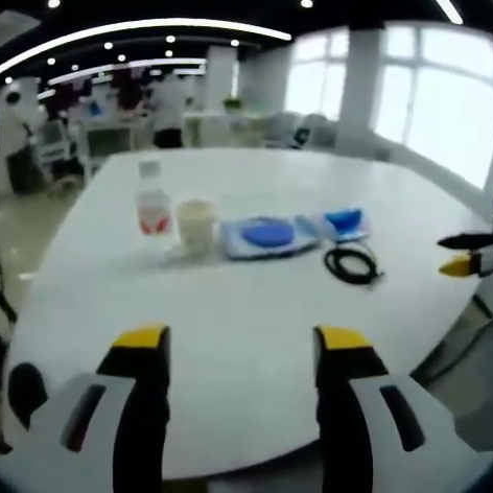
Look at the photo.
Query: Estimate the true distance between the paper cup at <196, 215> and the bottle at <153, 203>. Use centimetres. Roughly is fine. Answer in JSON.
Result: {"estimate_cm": 8}
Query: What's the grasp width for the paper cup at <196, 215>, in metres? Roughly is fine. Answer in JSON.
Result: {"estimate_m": 0.06}
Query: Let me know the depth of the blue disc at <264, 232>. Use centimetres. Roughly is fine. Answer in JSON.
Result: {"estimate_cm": 45}
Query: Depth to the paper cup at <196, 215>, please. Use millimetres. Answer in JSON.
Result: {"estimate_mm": 356}
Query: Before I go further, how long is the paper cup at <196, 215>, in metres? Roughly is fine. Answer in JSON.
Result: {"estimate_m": 0.10}
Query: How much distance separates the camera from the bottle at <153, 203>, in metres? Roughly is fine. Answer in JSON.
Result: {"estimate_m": 0.30}
